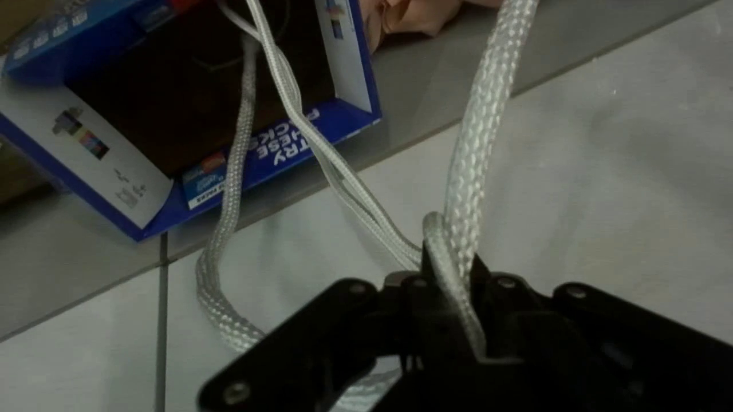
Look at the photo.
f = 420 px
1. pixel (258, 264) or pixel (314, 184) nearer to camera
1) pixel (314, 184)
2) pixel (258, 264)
2
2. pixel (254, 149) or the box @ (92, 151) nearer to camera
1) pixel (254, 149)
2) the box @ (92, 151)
2
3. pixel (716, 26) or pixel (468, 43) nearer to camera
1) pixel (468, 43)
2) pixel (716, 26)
2
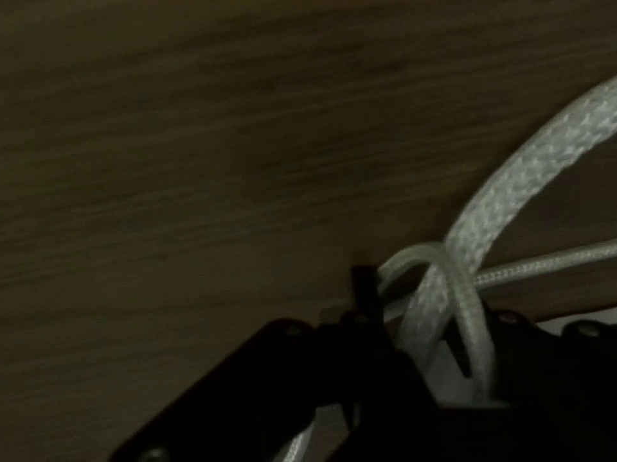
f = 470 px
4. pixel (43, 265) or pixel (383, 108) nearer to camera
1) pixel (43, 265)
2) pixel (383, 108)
2
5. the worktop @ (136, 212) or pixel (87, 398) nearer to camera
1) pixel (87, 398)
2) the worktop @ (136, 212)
2
